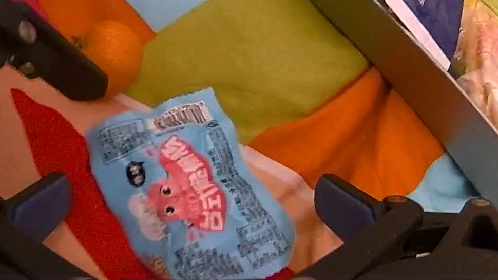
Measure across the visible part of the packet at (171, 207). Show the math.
True size ≈ 5.7 cm
Opposite edges: (124, 234), (247, 165)
Size in pixels = sqrt((247 - 124)^2 + (234 - 165)^2) = 141 px
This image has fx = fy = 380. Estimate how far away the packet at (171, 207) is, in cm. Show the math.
Depth = focal length * true size / size in pixels = 380 * 5.7 / 141 = 15.4 cm
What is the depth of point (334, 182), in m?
0.11
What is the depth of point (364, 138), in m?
0.16
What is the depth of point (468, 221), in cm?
6.6
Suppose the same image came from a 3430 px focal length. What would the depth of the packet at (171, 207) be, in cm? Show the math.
Depth = focal length * true size / size in pixels = 3430 * 5.7 / 141 = 138.7 cm
